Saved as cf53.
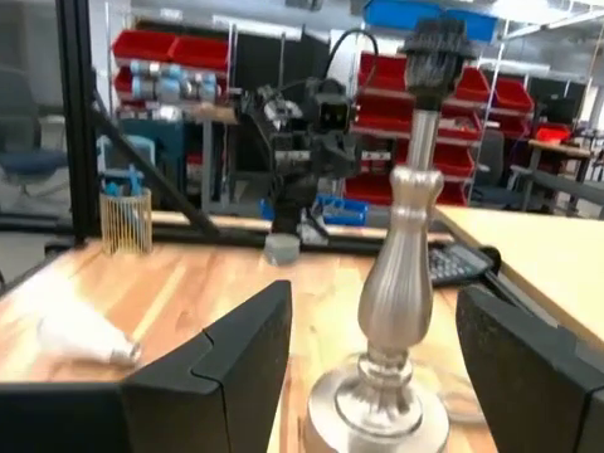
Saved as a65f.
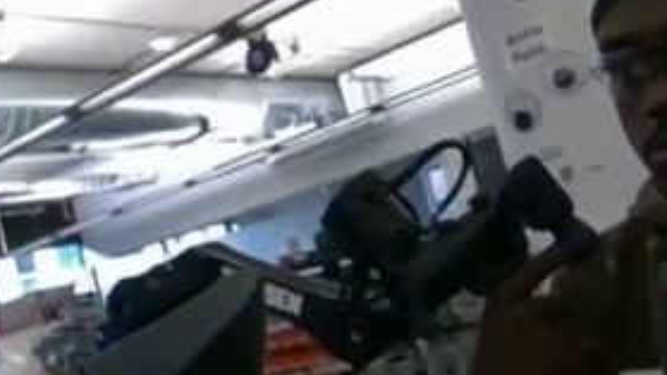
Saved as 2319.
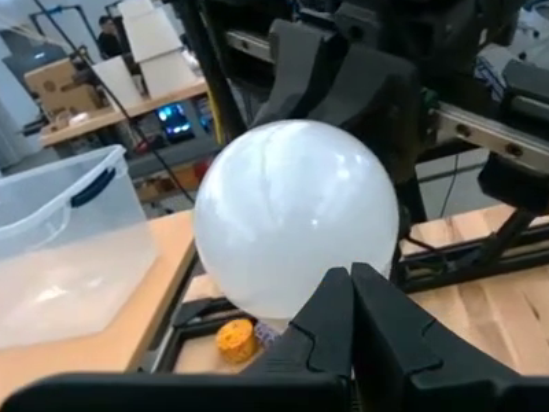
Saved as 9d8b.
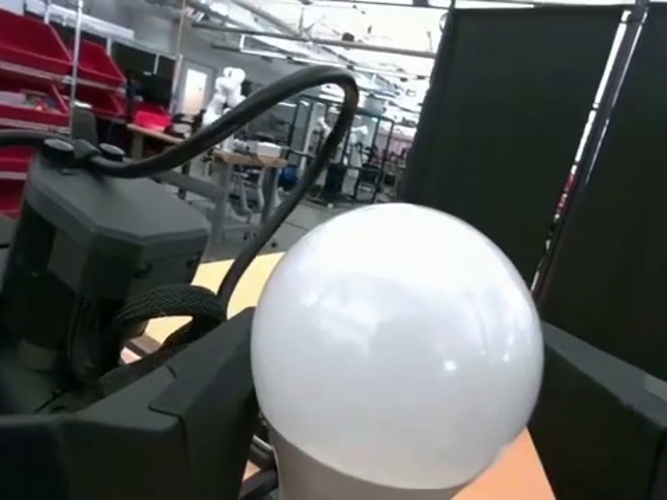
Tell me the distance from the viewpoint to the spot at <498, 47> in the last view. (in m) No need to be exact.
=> 1.2
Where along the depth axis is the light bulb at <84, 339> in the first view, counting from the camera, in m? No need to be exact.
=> 0.4
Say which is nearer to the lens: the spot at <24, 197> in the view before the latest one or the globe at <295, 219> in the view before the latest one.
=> globe at <295, 219> in the view before the latest one
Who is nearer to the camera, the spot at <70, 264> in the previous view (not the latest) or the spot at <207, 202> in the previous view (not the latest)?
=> spot at <207, 202> in the previous view (not the latest)
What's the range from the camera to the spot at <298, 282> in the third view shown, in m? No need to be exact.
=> 0.1
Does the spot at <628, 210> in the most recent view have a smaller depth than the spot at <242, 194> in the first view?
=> yes
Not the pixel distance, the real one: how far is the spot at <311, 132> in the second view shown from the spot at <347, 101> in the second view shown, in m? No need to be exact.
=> 0.3
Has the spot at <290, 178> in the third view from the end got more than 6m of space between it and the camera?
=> no
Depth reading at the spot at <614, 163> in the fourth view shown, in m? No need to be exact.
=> 1.0
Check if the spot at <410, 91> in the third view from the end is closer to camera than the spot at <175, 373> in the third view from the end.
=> no
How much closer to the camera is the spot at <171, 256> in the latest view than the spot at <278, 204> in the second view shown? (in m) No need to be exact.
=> 4.7
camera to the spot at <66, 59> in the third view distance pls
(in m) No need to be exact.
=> 2.4
